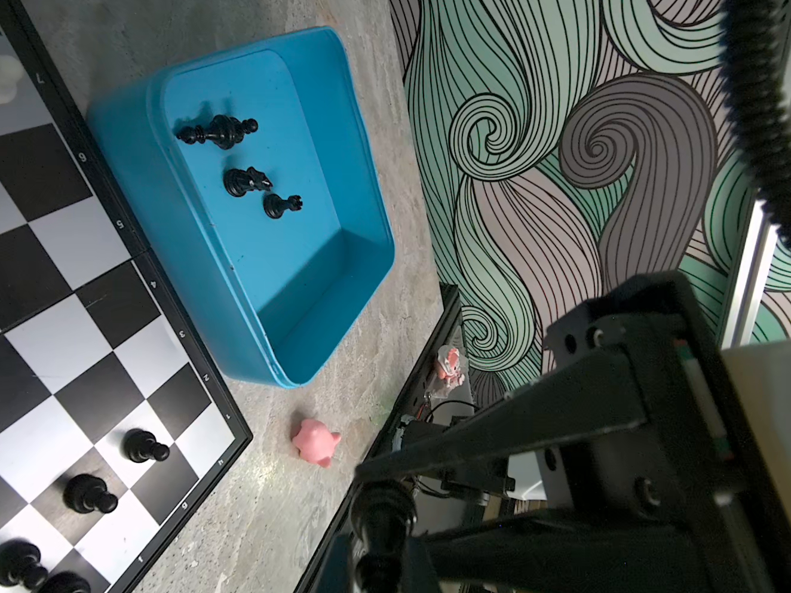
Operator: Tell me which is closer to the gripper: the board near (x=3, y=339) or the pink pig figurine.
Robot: board
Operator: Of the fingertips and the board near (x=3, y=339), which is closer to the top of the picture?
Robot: the board near (x=3, y=339)
